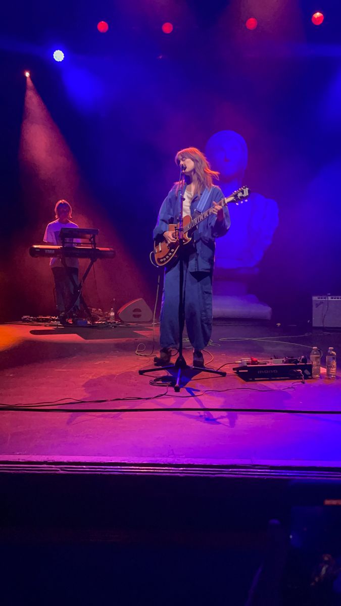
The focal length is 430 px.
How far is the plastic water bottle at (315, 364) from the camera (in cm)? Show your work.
Opposite edges: (315, 346), (315, 378)
Physical size ≈ 27.5 cm
Size in pixels = 378 − 346 = 32 px
Distance = focal length × physical size ÷ size in pixels = 430 × 27.5 ÷ 32 = 369.5 cm
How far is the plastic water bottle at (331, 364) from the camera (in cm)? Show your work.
Opposite edges: (331, 347), (331, 378)
Physical size ≈ 27.2 cm
Size in pixels = 378 − 347 = 31 px
Distance = focal length × physical size ÷ size in pixels = 430 × 27.2 ÷ 31 = 377.3 cm
